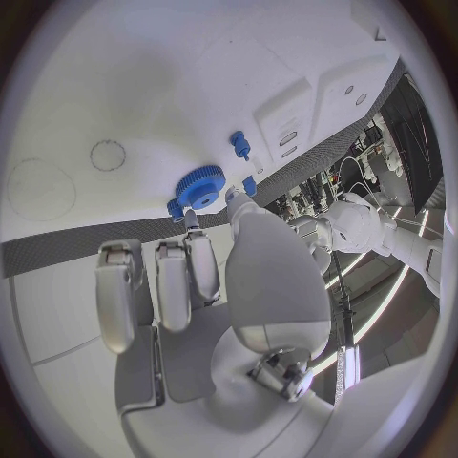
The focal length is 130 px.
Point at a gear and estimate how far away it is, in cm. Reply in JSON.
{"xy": [198, 186], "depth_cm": 13.0}
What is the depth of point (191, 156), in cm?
10.1
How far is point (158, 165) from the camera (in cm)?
9.1
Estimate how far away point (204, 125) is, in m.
0.08
